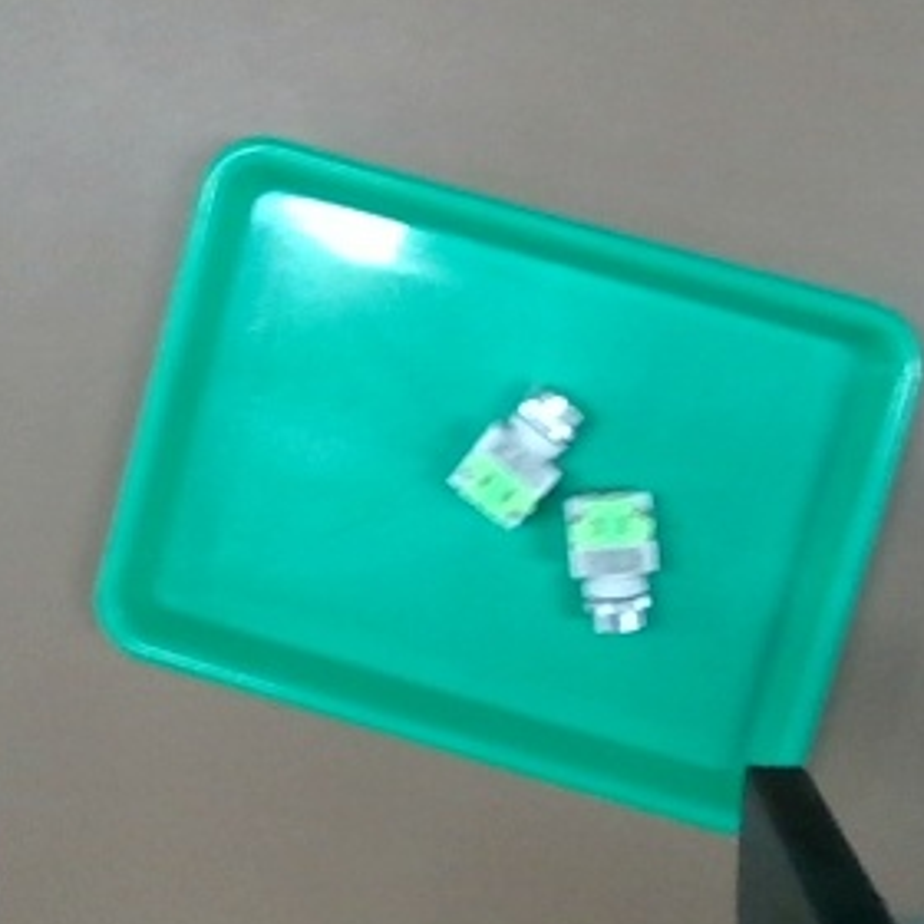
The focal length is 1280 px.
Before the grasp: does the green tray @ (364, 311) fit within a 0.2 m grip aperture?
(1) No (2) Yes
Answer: (1) No
